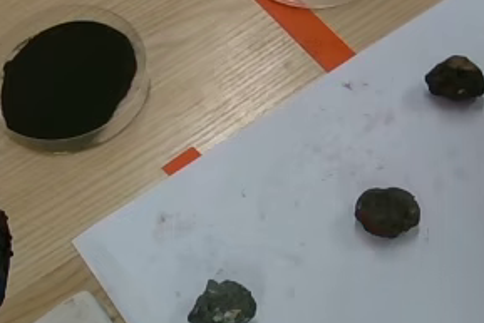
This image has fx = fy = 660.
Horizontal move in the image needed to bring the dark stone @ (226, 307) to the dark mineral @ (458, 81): right.
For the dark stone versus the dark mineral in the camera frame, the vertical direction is down.
